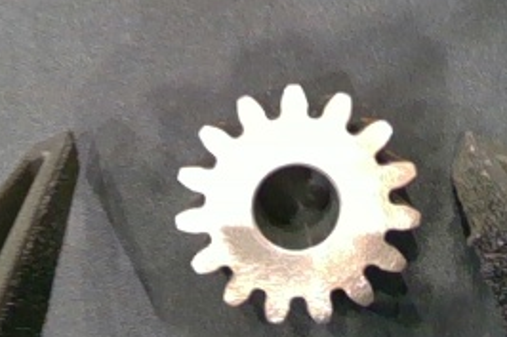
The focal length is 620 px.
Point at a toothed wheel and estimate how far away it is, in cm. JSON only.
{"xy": [296, 218], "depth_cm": 12.9}
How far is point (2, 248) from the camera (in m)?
0.098
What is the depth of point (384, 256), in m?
0.112
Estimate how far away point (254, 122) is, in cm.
11.5
